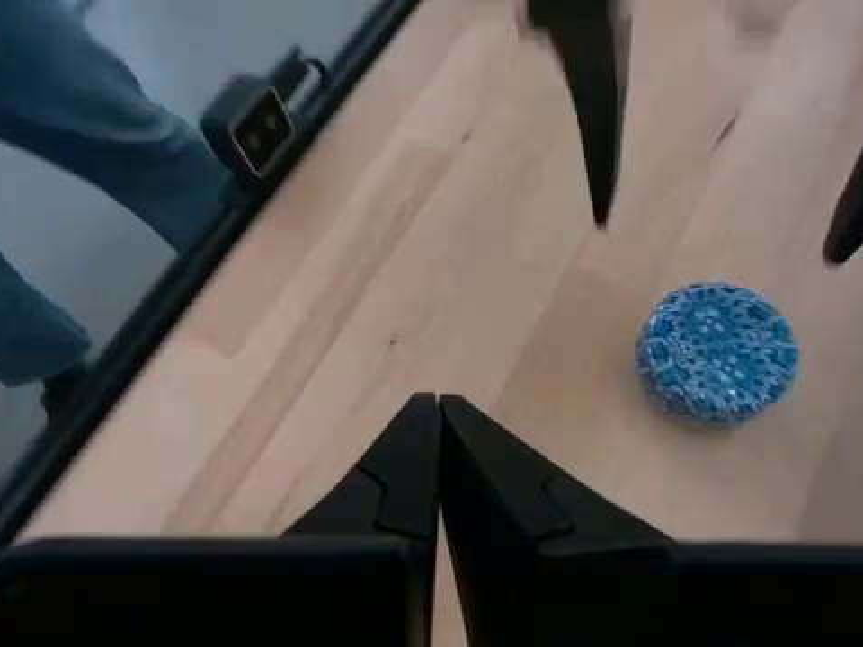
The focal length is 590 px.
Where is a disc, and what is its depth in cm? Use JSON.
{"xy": [718, 351], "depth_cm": 26.1}
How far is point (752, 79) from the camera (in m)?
0.355
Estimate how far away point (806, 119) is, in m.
0.337
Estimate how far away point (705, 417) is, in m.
0.265
